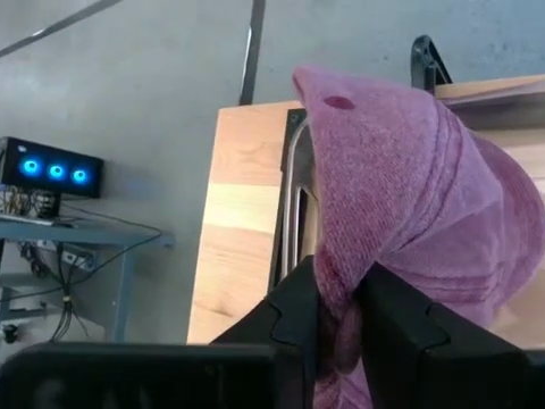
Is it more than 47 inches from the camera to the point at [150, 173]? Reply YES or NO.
YES
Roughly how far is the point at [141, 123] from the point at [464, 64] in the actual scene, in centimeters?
152.9 centimeters
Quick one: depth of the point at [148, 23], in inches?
81.1 inches
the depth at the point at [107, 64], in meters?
2.236 meters
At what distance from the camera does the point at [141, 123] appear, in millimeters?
1944 millimeters
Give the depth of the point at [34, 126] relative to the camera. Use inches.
105.1 inches
